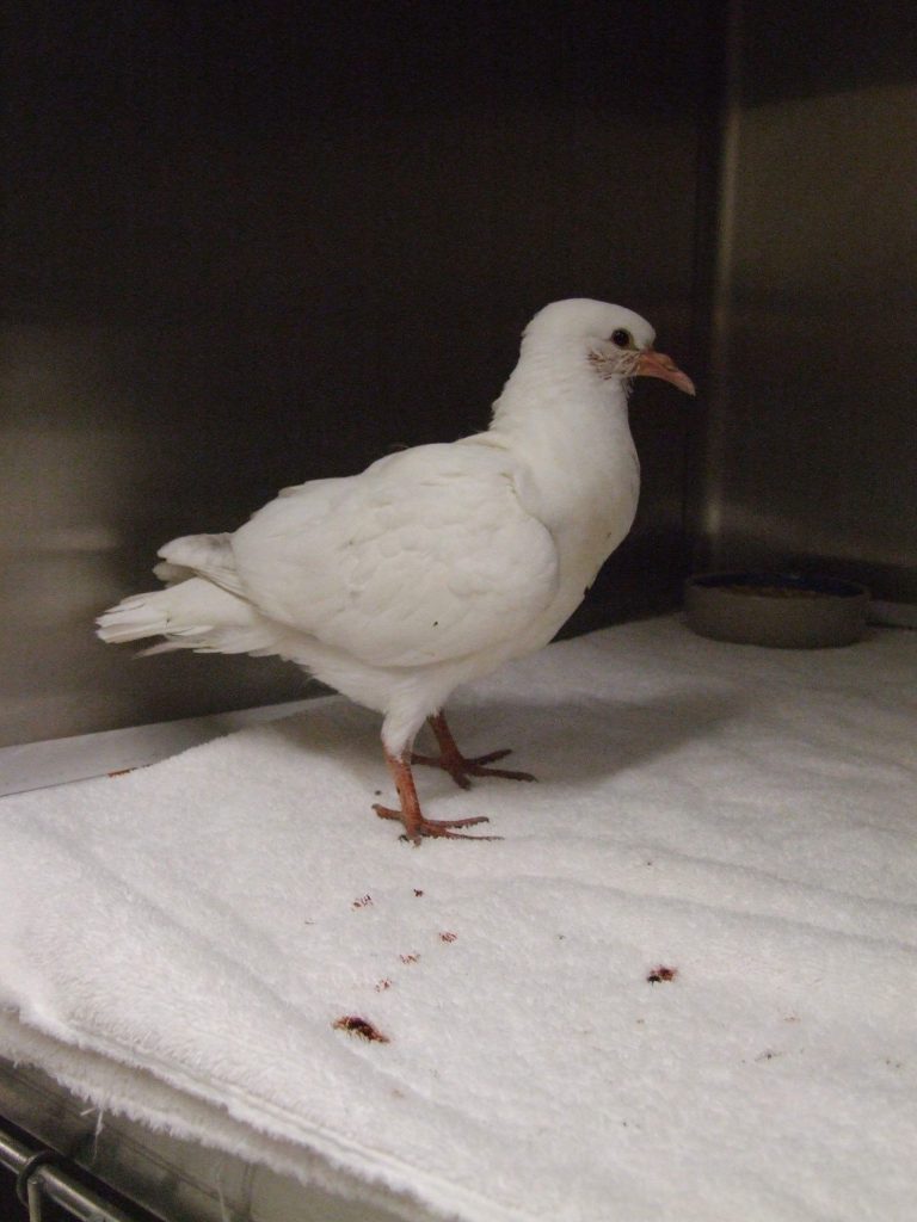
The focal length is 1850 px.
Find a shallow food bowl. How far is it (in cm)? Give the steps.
Pixel: (775, 610)
Edge pixels: (684, 603), (863, 615)
Apparent size = √((863 - 684)² + (615 - 603)²) = 179 px
Real size ≈ 11.1 cm
Distance from the camera = focal length · real size / apparent size = 1850 · 11.1 / 179 = 114.7 cm
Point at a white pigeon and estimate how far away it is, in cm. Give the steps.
Pixel: (430, 548)
Edge pixels: (152, 650), (684, 376)
Apparent size = √((684 - 152)² + (650 - 376)²) = 598 px
Real size ≈ 28.0 cm
Distance from the camera = focal length · real size / apparent size = 1850 · 28.0 / 598 = 86.6 cm
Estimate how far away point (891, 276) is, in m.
1.17
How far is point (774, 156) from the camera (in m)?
1.22
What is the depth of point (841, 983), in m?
0.71
